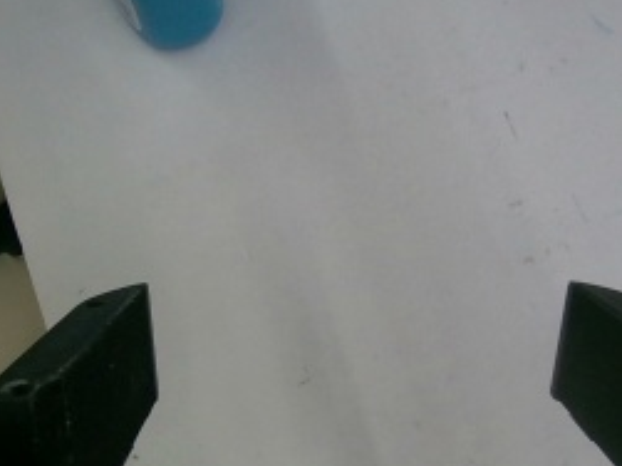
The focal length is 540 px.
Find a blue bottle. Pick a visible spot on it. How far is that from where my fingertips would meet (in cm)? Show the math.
Where the fingertips would meet: pixel (348, 316), depth ~ 11.2 cm
Blue bottle: pixel (174, 16), depth ~ 23.7 cm
Forward = object depth - fingertip depth = 23.7 - 11.2 = 12.5 cm
Right of the fingertips ~ -6.7 cm
Down from the fingertips ~ -12.5 cm
Distance = sqrt(forward**2 + right**2 + down**2) = sqrt(12.5**2 + (-6.7)**2 + (-12.5)**2) = 18.9 cm
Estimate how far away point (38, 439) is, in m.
0.07
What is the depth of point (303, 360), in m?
0.24
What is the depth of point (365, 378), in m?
0.24
